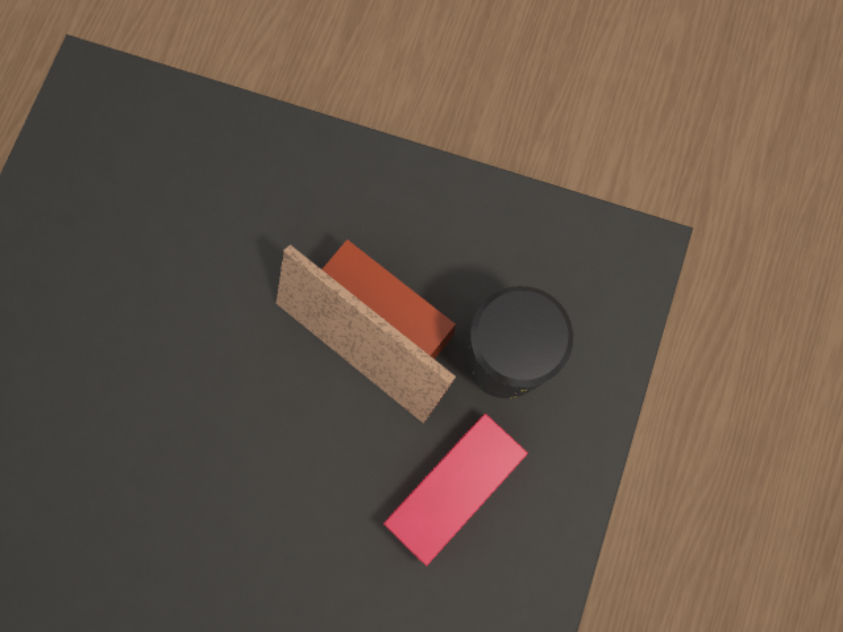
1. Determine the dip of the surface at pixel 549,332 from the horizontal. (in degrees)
~0°.
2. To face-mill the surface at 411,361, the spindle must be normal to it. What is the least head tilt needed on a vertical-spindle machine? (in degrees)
~62°.
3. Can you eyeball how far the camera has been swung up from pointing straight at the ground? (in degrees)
~11°.
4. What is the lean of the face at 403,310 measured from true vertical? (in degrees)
~90°.
